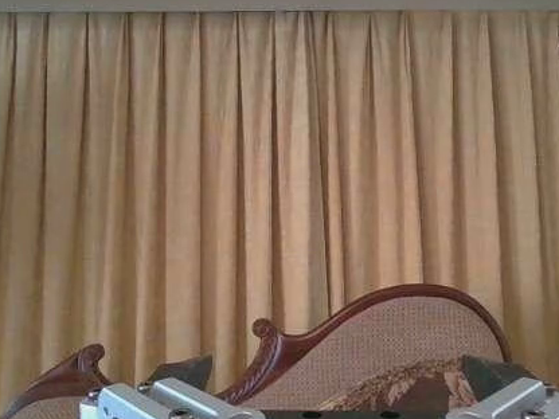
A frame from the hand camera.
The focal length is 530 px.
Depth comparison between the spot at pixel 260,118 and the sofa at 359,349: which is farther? The spot at pixel 260,118
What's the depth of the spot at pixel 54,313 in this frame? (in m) 2.29 metres
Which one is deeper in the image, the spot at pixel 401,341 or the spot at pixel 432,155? The spot at pixel 432,155
